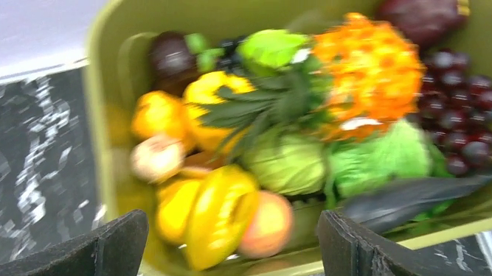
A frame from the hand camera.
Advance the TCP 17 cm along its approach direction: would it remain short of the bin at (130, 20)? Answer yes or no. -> Yes
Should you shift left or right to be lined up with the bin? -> Left
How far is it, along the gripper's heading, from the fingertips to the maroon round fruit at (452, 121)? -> 15.2 cm
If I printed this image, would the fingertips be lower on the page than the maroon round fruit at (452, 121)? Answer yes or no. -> Yes
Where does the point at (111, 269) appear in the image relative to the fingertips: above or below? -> Below
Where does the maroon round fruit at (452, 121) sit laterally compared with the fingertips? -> Right: 20.6 cm
